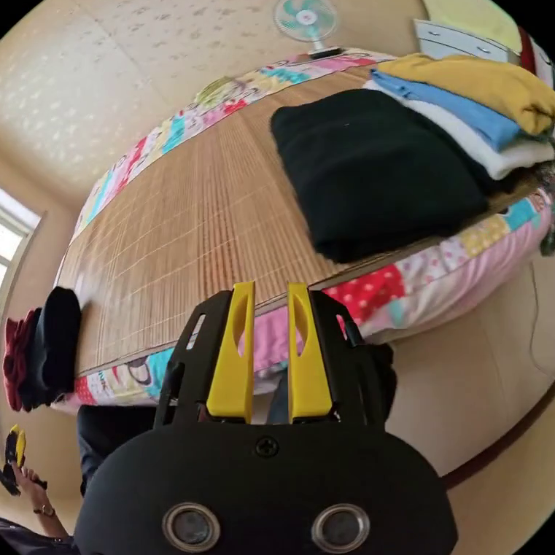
In this photo, of point column 162, row 169 and point column 139, row 158, the one closer to the camera is point column 162, row 169.
In this photo, of point column 295, row 437 and point column 257, row 194, the one closer to the camera is point column 295, row 437.
In this photo, of point column 256, row 257 and point column 95, row 320, the one closer to the camera is point column 256, row 257.
The straight-line distance between point column 95, row 320 and point column 181, row 124 is 1.183 m.
